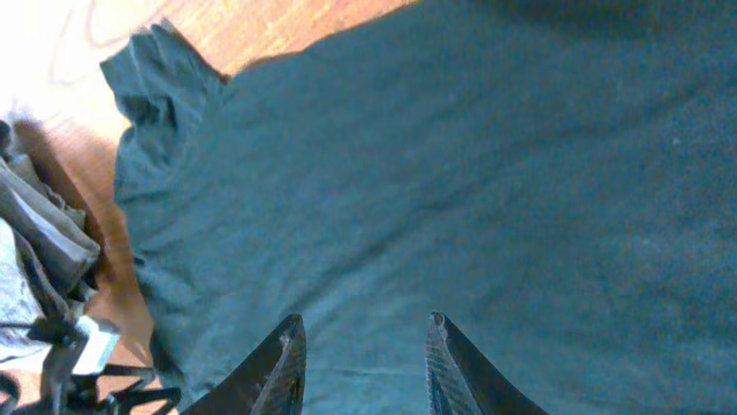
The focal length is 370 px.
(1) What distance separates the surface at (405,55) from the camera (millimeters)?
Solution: 247 millimeters.
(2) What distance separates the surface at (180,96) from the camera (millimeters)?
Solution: 344 millimeters.
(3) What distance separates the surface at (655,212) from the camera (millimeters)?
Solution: 203 millimeters.
